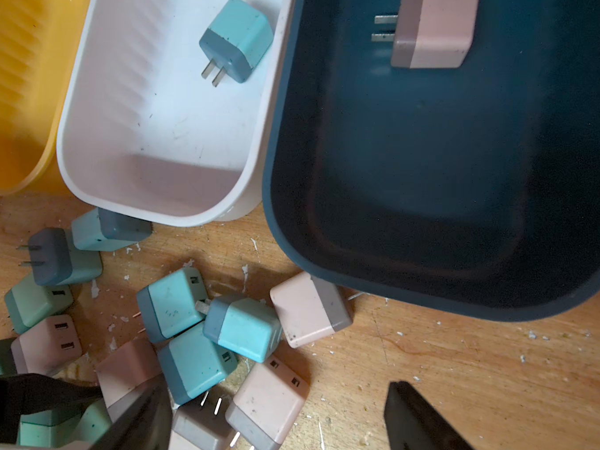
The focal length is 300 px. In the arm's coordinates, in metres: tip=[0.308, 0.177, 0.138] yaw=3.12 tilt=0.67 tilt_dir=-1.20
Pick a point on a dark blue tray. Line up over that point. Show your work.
Dark blue tray: at (453, 185)
Where the gripper would land: (324, 339)
Gap right in the picture ≈ 0.085 m
Gap up in the picture ≈ 0.094 m
Picture right, in the arm's axes = (cos(yaw), sin(yaw)) = (cos(3.12), sin(3.12)) = (-1.000, 0.022)
Picture up, in the arm's axes = (-sin(yaw), cos(yaw)) = (-0.022, -1.000)
Move = gap right × picture right + gap up × picture up = 0.085 × (-1.000, 0.022) + 0.094 × (-0.022, -1.000) = (-0.087, -0.092) m
New position = tip + move = (0.308, 0.177) + (-0.087, -0.092) = (0.221, 0.085) m
Distance to move = √((-0.087)² + (-0.092)²) = 0.127 m
Lined up already (within 0.02 m)? 0.127 ≥ 0.02, so no
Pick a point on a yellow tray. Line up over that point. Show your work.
Yellow tray: at (11, 49)
Where the gripper would land: (324, 339)
Gap right in the picture ≈ -0.326 m
Gap up in the picture ≈ 0.256 m
Picture right, in the arm's axes = (cos(yaw), sin(yaw)) = (cos(3.12), sin(3.12)) = (-1.000, 0.022)
Picture up, in the arm's axes = (-sin(yaw), cos(yaw)) = (-0.022, -1.000)
Move = gap right × picture right + gap up × picture up = -0.326 × (-1.000, 0.022) + 0.256 × (-0.022, -1.000) = (0.320, -0.263) m
New position = tip + move = (0.308, 0.177) + (0.320, -0.263) = (0.628, -0.086) m
Distance to move = √(0.320² + (-0.263)²) = 0.414 m
Lined up already (within 0.02 m)? 0.414 ≥ 0.02, so no
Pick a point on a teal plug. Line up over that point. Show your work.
Teal plug: at (235, 42)
Where the gripper would land: (324, 339)
Gap right in the picture ≈ -0.063 m
Gap up in the picture ≈ 0.203 m
Picture right, in the arm's axes = (cos(yaw), sin(yaw)) = (cos(3.12), sin(3.12)) = (-1.000, 0.022)
Picture up, in the arm's axes = (-sin(yaw), cos(yaw)) = (-0.022, -1.000)
Move = gap right × picture right + gap up × picture up = -0.063 × (-1.000, 0.022) + 0.203 × (-0.022, -1.000) = (0.059, -0.204) m
New position = tip + move = (0.308, 0.177) + (0.059, -0.204) = (0.367, -0.027) m
Distance to move = √(0.059² + (-0.204)²) = 0.212 m
Lined up already (within 0.02 m)? 0.212 ≥ 0.02, so no
